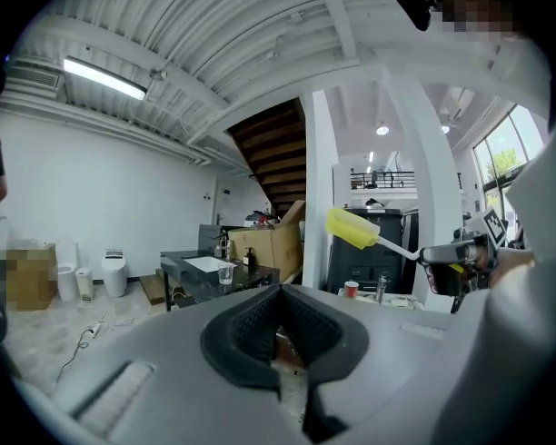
**Question:** Depth estimate for the point at (192, 149), please.
**Answer:** It's about 2.27 metres away.

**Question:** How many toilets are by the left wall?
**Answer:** Two

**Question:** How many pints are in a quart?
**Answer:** There are two pints in a quart.

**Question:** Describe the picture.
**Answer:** A fisheye view of a bright, high-ceilinged workshop-like room shows a yellow-headed tool held by a robotic gripper, a dark table with a box on it, toilets by the left wall and a staircase.

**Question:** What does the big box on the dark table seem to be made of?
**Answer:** Cardboard

